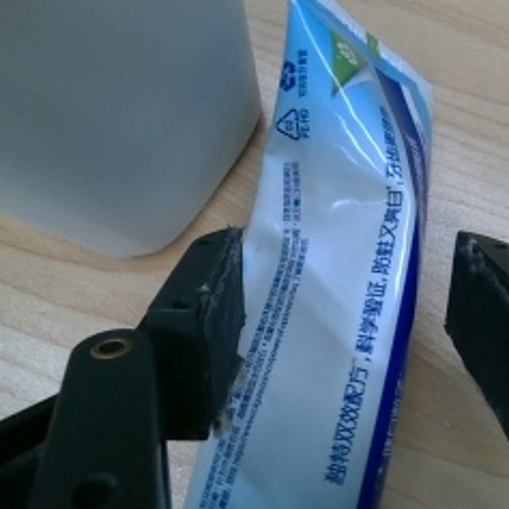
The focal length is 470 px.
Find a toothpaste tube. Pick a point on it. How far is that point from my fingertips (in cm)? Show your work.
Where the fingertips would meet: pixel (345, 278), depth ≈ 11.2 cm
Toothpaste tube: pixel (295, 454), depth ≈ 9.1 cm
Ahead = object depth − fingertip depth = 9.1 − 11.2 = -2.1 cm
Right of the fingertips ≈ -1.1 cm
Down from the fingertips ≈ 3.3 cm
Total distance = √(ahead² + right² + down²) = √((-2.1)² + (-1.1)² + 3.3²) = 4.1 cm
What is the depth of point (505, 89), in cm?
14.2
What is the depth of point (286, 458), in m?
0.091
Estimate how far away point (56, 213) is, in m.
0.090
